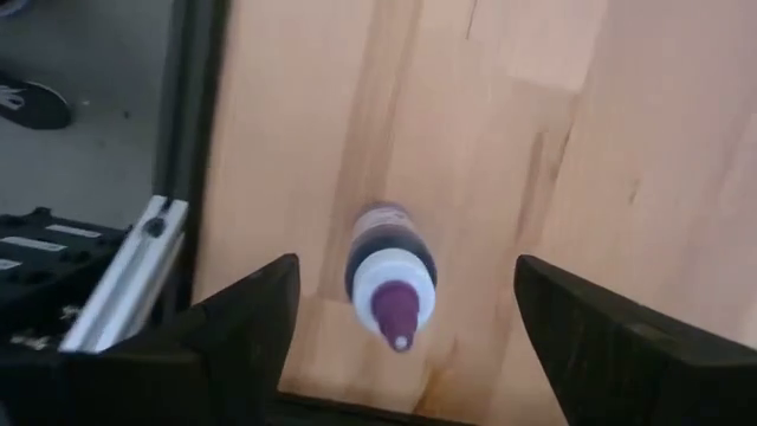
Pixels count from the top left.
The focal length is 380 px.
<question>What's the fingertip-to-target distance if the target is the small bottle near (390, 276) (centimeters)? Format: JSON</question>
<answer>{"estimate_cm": 1.3}</answer>
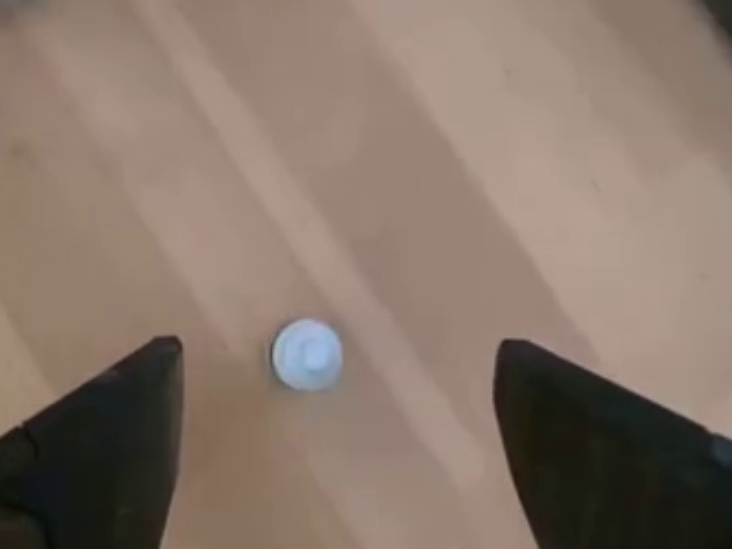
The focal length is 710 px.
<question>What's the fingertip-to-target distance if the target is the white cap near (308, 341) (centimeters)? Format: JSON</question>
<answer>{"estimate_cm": 9.6}</answer>
